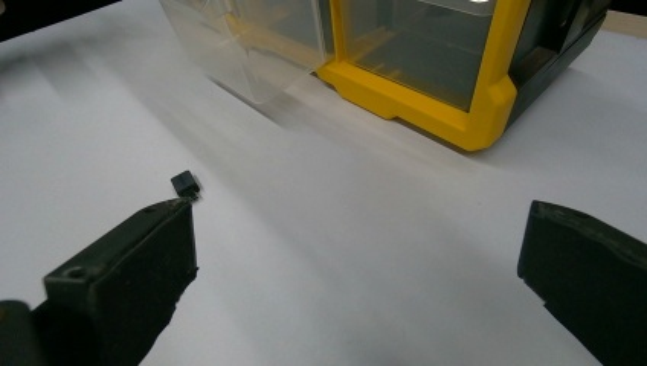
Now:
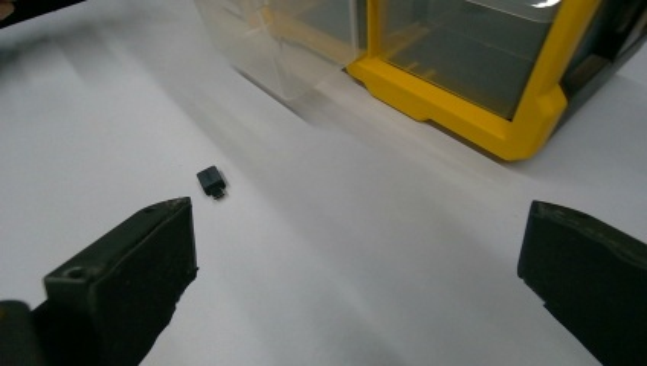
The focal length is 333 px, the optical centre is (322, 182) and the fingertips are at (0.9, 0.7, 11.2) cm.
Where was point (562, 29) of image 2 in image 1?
[500, 21]
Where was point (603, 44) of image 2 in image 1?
[548, 37]
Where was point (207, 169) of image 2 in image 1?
[181, 174]
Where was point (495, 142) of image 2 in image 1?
[456, 134]
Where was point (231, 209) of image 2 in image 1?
[205, 211]
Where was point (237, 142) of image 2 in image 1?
[211, 147]
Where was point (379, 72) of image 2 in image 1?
[347, 74]
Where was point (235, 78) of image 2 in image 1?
[209, 86]
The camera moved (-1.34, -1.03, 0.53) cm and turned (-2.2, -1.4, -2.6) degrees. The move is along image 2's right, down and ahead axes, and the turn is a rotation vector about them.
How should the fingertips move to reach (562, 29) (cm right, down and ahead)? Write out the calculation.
In image 1: (500, 21)
Lens distortion: small
Corrected for the turn = (500, 21) rotated by (2.2, 1.4, 2.6) degrees = (522, 11)
Disparity in x = 522 − 562 = -40 px
Pixels from centre = 522 − 322 = 200 px
Depth = (focal length × move right − pixels from centre × move ahead) ÷ disparity = (333 × (-1.34) − 200 × 0.53) ÷ (-40) = (-446.22 − 106) ÷ (-40) = -552.22 ÷ (-40) = 13.8 cm
Right of the camera = (x − centre x) × depth ÷ focal length = (562 − 322) × 13.8 ÷ 333 = 9.9 cm
Down from the camera = (y − centre y) × depth ÷ focal length = (29 − 182) × 13.8 ÷ 333 = -6.3 cm
Offset = (right, down, depth) − fingertips = (9.9, -6.3, 13.8) − (0.9, 0.7, 11.2) = (9.0, -7.0, 2.6) cm
Is that point where the fingertips would close? no
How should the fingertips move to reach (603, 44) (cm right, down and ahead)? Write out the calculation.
In image 1: (548, 37)
Lens distortion: small
Corrected for the turn = (548, 37) rotated by (2.2, 1.4, 2.6) degrees = (571, 30)
Disparity in x = 571 − 603 = -32 px
Pixels from centre = 571 − 322 = 249 px
Depth = (focal length × move right − pixels from centre × move ahead) ÷ disparity = (333 × (-1.34) − 249 × 0.53) ÷ (-32) = (-446.22 − 131.97) ÷ (-32) = -578.19 ÷ (-32) = 18.1 cm
Right of the camera ≈ 15.4 cm
Down from the camera ≈ -7.6 cm
Offset = (right, down, depth) − fingertips = (15.4, -7.6, 18.1) − (0.9, 0.7, 11.2) = (14.5, -8.3, 6.9) cm
Is that point where the fingertips would close? no
